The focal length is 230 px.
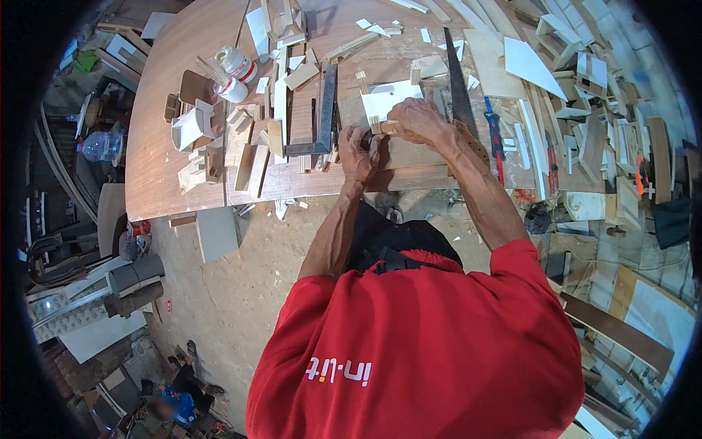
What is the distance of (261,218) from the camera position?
136.4 cm

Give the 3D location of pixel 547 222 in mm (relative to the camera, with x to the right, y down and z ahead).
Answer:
(1224, -33, 1122)

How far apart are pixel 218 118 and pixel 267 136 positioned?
0.222 metres

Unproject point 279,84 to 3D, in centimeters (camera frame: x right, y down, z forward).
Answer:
(-22.0, -37.2, 47.1)

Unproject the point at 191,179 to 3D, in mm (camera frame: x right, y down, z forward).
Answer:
(-549, -154, 552)

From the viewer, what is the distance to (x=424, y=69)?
439 millimetres

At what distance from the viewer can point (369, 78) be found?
46.4cm

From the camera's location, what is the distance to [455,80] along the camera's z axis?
428 mm

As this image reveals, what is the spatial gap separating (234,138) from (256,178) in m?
0.146

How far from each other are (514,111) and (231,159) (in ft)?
2.543

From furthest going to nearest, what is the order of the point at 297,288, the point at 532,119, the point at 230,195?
the point at 230,195, the point at 532,119, the point at 297,288

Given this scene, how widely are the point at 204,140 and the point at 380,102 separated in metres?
0.545

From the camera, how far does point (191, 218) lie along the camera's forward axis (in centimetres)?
105.7

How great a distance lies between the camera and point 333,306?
26.1 cm

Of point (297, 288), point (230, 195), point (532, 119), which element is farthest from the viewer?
point (230, 195)

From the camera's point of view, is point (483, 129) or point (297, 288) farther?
point (483, 129)

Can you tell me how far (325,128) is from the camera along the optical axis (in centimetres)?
48.4

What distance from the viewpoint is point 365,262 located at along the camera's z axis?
16.18 inches

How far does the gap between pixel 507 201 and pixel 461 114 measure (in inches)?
11.03

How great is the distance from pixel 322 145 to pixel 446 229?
3.230 ft

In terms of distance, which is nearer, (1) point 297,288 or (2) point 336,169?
(1) point 297,288

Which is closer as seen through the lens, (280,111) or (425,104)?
(425,104)

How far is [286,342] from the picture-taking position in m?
0.220
